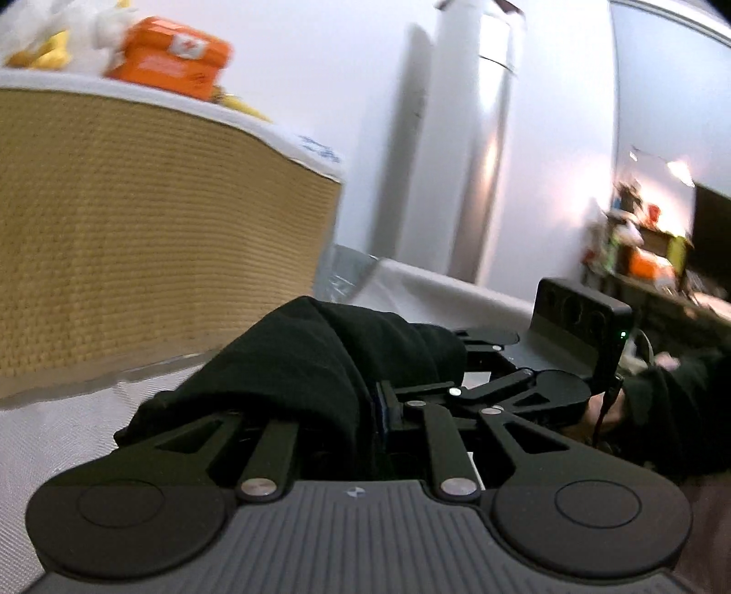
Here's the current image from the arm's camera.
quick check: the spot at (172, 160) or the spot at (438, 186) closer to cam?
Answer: The spot at (172, 160)
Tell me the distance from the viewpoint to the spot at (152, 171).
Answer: Roughly 1.3 feet
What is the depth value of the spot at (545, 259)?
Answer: Roughly 4.4 feet
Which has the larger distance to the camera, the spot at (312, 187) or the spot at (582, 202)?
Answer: The spot at (582, 202)
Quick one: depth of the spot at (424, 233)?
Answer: Roughly 4.2 feet
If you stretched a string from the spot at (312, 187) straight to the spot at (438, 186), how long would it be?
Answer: Roughly 2.4 feet
